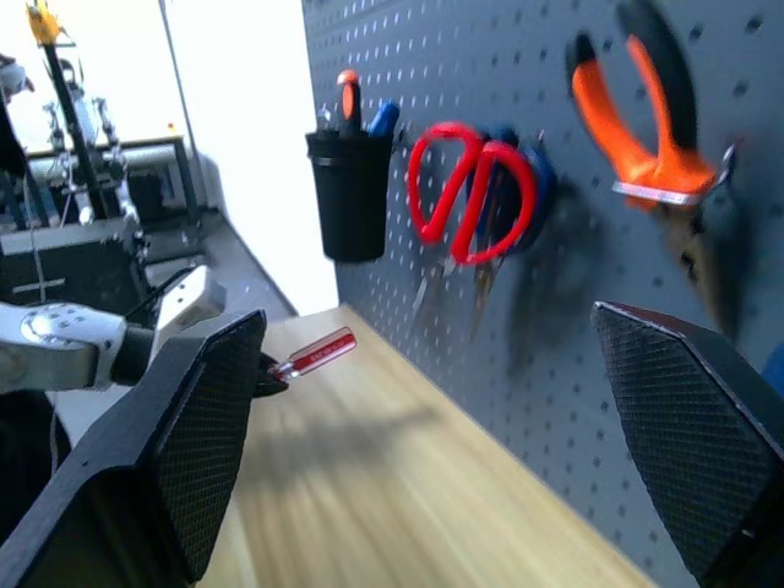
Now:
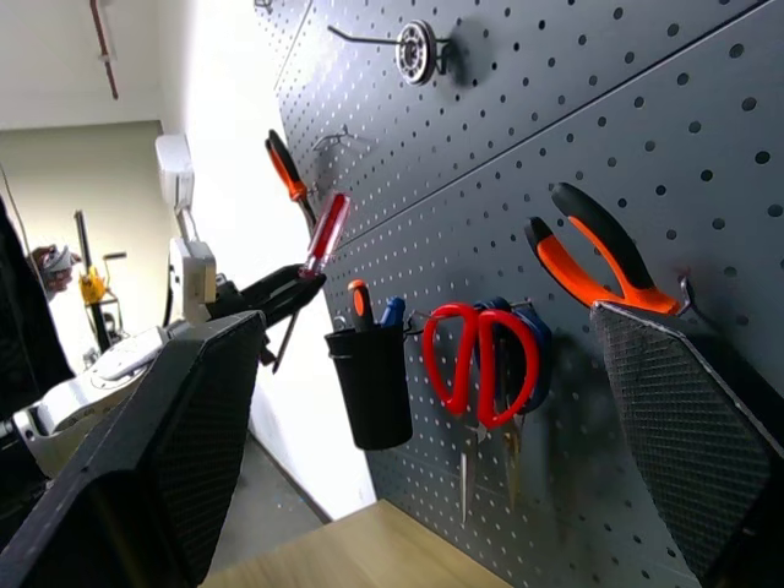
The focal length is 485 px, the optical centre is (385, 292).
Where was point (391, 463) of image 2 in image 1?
[357, 273]
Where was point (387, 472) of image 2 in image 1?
[353, 280]
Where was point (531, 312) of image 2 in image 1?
[539, 153]
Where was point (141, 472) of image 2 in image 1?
on the gripper
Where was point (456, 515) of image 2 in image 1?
[411, 333]
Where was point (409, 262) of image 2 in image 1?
[413, 61]
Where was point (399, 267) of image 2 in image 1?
[401, 64]
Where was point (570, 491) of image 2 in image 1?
[527, 336]
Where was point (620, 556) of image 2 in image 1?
[556, 398]
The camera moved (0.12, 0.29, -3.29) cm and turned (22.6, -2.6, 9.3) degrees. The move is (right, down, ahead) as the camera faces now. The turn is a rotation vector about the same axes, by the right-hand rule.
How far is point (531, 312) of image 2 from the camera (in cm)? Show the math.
Same point in image 1: (539, 153)
Lens distortion: small
Corrected for the turn = (539, 153) rotated by (-22.6, 2.6, -9.3) degrees = (548, 323)
Disparity in x = 548 - 531 = 17 px
Pixels from centre = 548 - 385 = 163 px
Depth = (focal length * move right - pixels from centre * move ahead) / disparity = (485 * 0.12 - 163 * (-3.29)) / 17 = (58.2 - (-536.27)) / 17 = 594.47 / 17 = 35.0 cm
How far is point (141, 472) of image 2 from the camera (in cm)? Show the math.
Same point in image 1: it moves with the camera, so can't triangulate
Depth: about 5.8 cm
